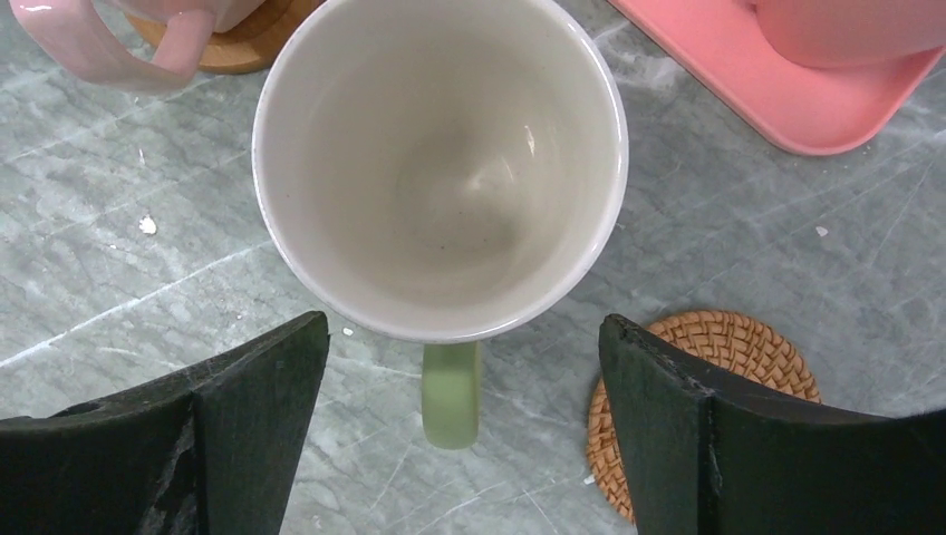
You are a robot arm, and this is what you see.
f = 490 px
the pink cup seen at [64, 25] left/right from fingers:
Left: 8.5 centimetres
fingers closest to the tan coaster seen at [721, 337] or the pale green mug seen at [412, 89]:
The pale green mug
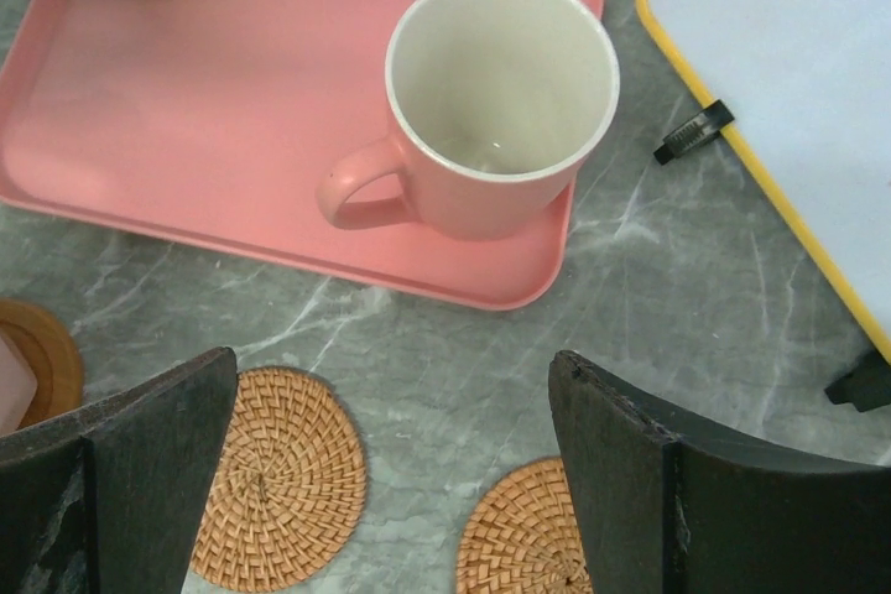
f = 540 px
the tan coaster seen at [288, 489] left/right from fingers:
Left: 5.2 centimetres
